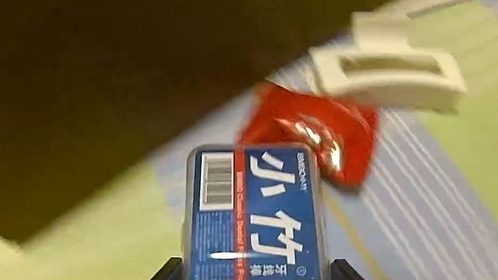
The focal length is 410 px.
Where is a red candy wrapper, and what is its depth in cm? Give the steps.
Position in the image: (338, 129)
Edges: (257, 106), (372, 153)
Size in pixels = √((372 - 257)² + (153 - 106)²) = 124 px
Physical size ≈ 6.1 cm
Depth = focal length · physical size / size in pixels = 410 · 6.1 / 124 = 20.2 cm
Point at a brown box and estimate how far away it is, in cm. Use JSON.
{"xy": [25, 83], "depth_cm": 11.5}
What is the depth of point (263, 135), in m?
0.191
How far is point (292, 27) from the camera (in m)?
0.207
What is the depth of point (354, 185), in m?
0.199
